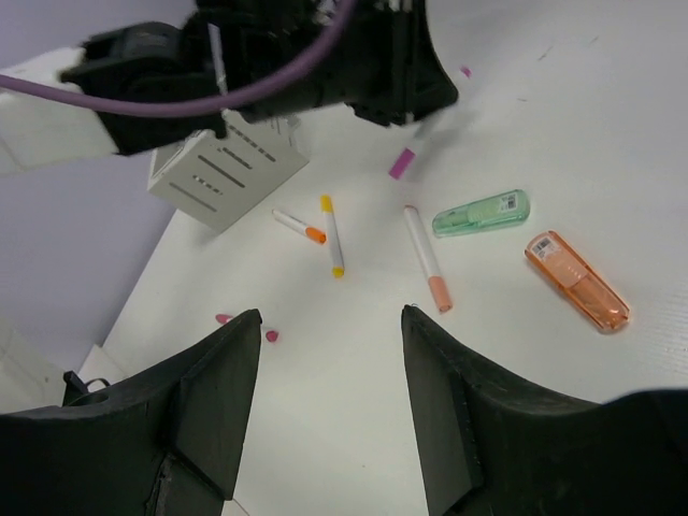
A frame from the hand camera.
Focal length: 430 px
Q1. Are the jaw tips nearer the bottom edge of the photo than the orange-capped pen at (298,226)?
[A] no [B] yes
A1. [B] yes

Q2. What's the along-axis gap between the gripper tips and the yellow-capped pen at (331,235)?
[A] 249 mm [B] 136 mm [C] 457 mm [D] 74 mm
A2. [A] 249 mm

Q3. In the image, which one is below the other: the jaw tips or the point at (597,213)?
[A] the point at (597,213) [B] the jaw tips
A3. [B] the jaw tips

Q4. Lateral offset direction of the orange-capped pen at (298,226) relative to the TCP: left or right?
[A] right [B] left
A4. [B] left

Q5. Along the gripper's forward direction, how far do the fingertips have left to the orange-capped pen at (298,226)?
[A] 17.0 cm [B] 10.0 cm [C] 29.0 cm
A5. [C] 29.0 cm

